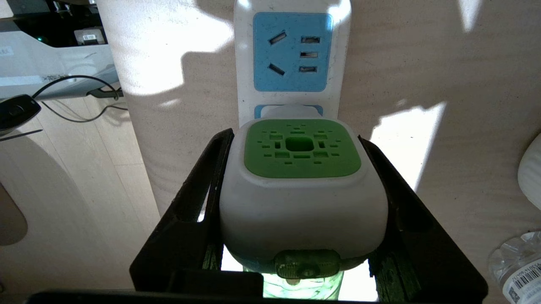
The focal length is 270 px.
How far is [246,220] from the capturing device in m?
0.075

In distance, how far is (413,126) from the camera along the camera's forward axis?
0.175 m

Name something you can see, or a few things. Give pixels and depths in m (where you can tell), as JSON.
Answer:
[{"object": "white power strip", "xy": [292, 53], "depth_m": 0.113}, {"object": "clear water bottle", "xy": [519, 266]}]

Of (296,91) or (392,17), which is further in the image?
(392,17)

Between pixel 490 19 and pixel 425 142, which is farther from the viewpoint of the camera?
pixel 425 142

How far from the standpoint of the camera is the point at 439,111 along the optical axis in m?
0.170

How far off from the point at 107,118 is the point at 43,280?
133.0 cm

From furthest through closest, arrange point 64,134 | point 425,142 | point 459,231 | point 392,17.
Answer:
point 64,134, point 459,231, point 425,142, point 392,17

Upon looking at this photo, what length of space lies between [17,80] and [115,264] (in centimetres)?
121.1

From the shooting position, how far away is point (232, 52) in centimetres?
14.9

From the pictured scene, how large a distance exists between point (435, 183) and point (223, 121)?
6.29 inches

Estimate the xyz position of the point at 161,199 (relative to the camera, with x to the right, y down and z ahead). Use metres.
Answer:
(-0.087, 0.037, 0.218)

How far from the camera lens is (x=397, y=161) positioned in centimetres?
18.9

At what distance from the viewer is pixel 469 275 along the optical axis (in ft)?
0.206

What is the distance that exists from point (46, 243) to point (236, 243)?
1942mm

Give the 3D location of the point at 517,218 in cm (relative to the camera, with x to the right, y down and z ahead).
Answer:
(20.1, 5.3, 21.8)

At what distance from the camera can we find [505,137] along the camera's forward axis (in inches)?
7.08

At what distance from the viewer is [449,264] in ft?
0.213
